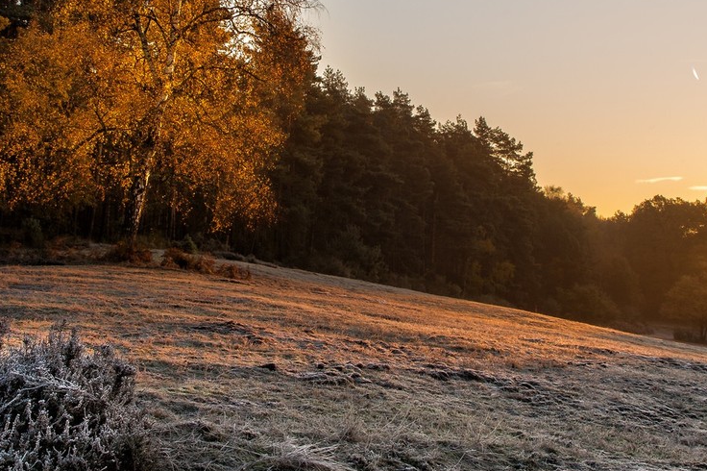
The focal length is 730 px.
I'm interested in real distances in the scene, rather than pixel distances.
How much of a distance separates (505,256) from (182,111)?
48.3 meters

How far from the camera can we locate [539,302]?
6203 cm

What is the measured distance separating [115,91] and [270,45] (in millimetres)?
3910

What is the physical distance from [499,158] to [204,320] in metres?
58.0

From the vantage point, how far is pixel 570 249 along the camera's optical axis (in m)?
67.5

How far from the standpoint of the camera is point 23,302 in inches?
404

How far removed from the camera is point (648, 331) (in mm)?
63599

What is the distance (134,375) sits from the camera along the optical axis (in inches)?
197

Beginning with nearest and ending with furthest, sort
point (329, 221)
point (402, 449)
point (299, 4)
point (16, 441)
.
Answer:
point (16, 441)
point (402, 449)
point (299, 4)
point (329, 221)

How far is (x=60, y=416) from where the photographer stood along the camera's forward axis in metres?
3.95

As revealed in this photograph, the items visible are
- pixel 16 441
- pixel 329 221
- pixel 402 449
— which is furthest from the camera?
pixel 329 221

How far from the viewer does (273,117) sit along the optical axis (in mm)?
18535

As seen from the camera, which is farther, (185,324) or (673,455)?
(185,324)

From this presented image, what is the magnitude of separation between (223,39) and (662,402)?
14.4m

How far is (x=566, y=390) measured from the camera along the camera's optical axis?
23.9 feet

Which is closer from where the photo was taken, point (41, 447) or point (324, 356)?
point (41, 447)

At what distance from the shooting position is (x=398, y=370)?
7671mm

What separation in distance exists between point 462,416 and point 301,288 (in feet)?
37.5

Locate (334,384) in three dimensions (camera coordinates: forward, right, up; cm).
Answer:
(679, -14, -128)

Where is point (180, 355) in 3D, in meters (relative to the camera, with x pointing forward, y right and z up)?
(7.31, -1.60, -1.08)

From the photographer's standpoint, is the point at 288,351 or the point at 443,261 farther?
the point at 443,261

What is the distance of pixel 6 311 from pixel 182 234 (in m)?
34.9

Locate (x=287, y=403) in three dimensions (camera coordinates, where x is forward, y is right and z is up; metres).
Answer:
(5.91, -0.48, -1.25)
